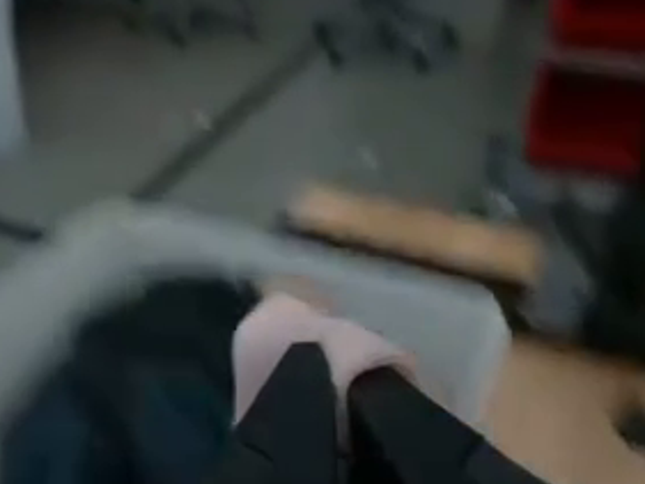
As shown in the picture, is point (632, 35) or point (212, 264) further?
point (632, 35)

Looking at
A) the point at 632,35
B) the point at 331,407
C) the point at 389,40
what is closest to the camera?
the point at 331,407

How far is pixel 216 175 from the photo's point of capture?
2.720m

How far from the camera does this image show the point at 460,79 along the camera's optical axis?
3.437 m

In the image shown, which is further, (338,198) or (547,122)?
(547,122)

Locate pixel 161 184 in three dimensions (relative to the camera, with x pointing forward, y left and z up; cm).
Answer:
(267.2, 58.5, 20.7)

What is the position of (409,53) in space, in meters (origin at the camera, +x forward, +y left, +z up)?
(3.610, -0.412, 0.901)

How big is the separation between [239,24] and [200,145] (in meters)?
1.328

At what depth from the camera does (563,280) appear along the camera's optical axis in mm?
798

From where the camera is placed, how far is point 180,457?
0.384m

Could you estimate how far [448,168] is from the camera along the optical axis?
2.768 m

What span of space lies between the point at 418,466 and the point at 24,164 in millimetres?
2976

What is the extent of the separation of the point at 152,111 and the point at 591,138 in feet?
5.987

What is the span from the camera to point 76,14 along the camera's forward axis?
409.3 centimetres

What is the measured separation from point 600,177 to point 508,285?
137.8cm

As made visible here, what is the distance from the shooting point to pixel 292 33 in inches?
153.47

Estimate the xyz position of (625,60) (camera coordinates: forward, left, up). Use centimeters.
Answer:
(192.6, -76.2, 45.8)

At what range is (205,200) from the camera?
2.588 m

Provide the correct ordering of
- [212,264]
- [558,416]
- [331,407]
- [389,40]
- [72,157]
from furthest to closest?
[389,40] > [72,157] > [558,416] > [212,264] > [331,407]

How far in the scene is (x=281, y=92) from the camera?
329.8cm

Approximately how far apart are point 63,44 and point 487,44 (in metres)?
2.158

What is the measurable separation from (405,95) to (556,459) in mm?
2780
